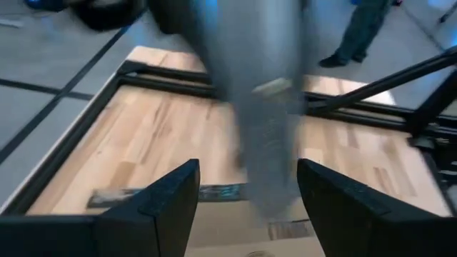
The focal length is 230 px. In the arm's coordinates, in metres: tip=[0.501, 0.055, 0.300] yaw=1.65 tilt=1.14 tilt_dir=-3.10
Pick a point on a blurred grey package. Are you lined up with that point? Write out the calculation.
Blurred grey package: at (268, 107)
Spot straight below the gripper: (251, 170)
Gap right in the image ≈ 0.001 m
Gap up in the image ≈ 0.002 m
Image right, in the arm's axes = (cos(yaw), sin(yaw)) = (cos(1.65), sin(1.65)) = (-0.079, 0.997)
Image up, in the arm's axes = (-sin(yaw), cos(yaw)) = (-0.997, -0.079)
Move = gap right × image right + gap up × image up = 0.001 × (-0.079, 0.997) + 0.002 × (-0.997, -0.079) = (-0.002, 0.001) m
Goal = tip + move = (0.501, 0.055) + (-0.002, 0.001) = (0.499, 0.056) m
Length of the move = √((-0.002)² + 0.001²) = 0.002 m
Lined up (within 0.02 m)? 0.002 < 0.02, so yes
